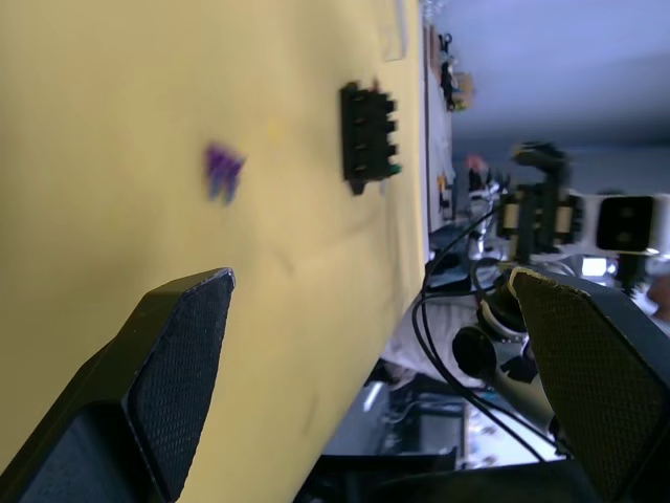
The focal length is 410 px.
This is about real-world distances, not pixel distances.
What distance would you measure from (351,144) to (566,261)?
0.190 meters

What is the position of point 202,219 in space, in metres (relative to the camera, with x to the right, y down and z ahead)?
(-0.048, -0.009, 0.153)

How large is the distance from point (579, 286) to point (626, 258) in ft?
0.904

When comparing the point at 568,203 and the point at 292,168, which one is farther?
the point at 568,203

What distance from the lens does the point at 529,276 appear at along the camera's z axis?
3.78 inches

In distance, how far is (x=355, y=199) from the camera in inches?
13.51

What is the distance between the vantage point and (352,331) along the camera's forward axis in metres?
0.320

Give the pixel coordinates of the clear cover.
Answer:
(393, 37)

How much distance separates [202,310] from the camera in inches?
3.25

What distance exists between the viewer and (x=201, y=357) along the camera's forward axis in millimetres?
81

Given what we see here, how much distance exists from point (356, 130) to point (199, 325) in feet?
0.797

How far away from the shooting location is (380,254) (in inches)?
16.40

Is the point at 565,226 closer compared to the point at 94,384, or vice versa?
the point at 94,384

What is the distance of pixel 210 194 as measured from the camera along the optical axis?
15.8 centimetres

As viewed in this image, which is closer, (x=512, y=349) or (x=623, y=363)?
(x=623, y=363)

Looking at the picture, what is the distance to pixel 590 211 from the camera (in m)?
0.302

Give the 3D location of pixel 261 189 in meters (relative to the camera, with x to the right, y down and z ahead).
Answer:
(-0.034, -0.025, 0.194)
